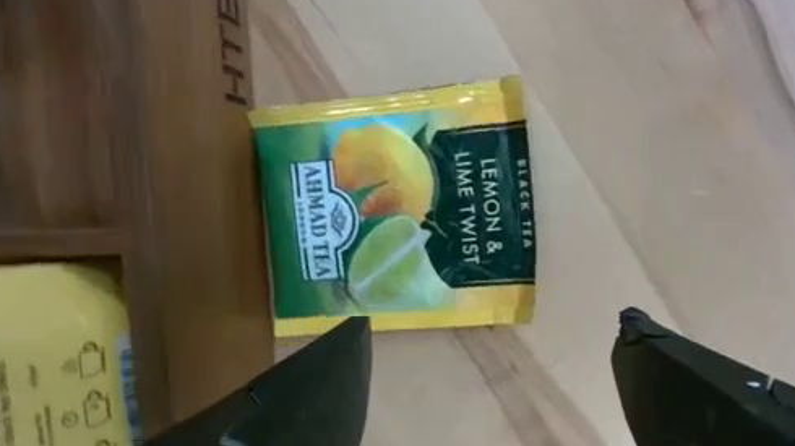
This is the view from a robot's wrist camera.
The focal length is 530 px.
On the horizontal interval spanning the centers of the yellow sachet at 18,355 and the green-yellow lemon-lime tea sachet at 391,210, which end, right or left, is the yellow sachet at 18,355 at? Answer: Left.
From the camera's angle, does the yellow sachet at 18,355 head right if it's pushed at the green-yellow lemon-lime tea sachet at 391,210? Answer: Yes.
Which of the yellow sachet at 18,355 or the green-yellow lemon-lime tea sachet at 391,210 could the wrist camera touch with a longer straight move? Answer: The green-yellow lemon-lime tea sachet.
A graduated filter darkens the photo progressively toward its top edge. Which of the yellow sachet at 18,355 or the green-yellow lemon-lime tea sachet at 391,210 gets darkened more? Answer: The green-yellow lemon-lime tea sachet.
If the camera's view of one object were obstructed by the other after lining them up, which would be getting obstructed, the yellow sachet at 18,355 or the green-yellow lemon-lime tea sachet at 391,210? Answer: The green-yellow lemon-lime tea sachet.
